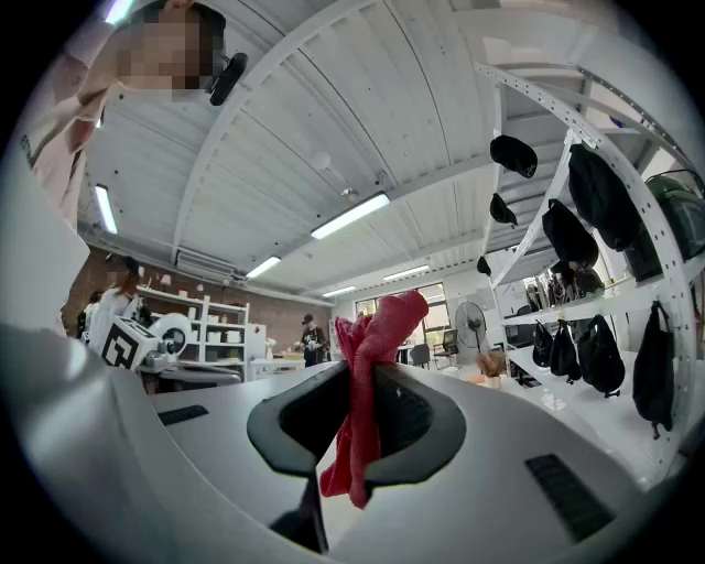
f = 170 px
How far away does point column 491, row 175 sit from the point where this was shot? Tell me briefly.
Answer:
I'd say 1.78 m.
Is point column 459, row 261 in front of point column 340, row 170, as seen from the camera? (yes/no)
Answer:
no
Which is nearer in depth, point column 383, row 159 or point column 457, row 300? Tell me briefly.
Answer:
The closer one is point column 383, row 159.
Can you tell me which is farther away, point column 488, row 342 or point column 280, row 337? Tell me briefly.
Answer:
Point column 280, row 337 lies farther out.
